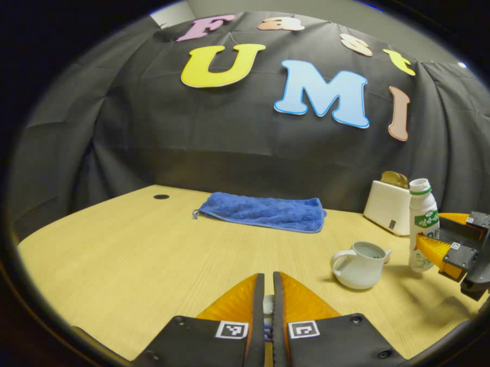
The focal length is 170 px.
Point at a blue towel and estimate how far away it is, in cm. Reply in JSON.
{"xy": [293, 215], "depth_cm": 48.7}
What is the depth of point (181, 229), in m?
0.360
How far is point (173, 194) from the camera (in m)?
0.607
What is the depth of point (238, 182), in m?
0.674
